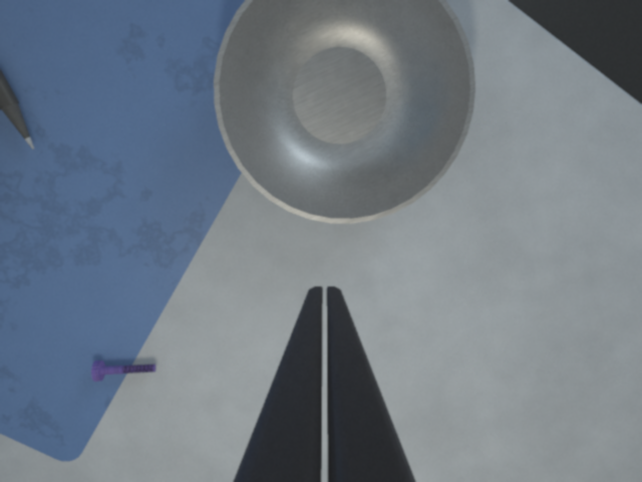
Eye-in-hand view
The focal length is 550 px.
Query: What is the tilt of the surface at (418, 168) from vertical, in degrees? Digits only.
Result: 28
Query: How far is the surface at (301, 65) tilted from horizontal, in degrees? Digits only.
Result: 5
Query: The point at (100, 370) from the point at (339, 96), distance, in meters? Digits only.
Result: 0.250
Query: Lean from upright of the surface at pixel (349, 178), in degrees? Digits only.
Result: 44
